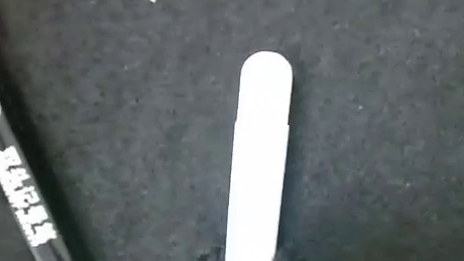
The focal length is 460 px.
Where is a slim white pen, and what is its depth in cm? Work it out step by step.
Location: (258, 175)
Edge pixels: (225, 248), (275, 251)
Apparent size = √((275 − 225)² + (251 − 248)²) = 50 px
True size ≈ 1.4 cm
Distance from the camera = focal length × true size / apparent size = 460 × 1.4 / 50 = 12.9 cm
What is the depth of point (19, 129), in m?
0.122
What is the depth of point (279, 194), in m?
0.122
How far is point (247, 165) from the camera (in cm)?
11.9
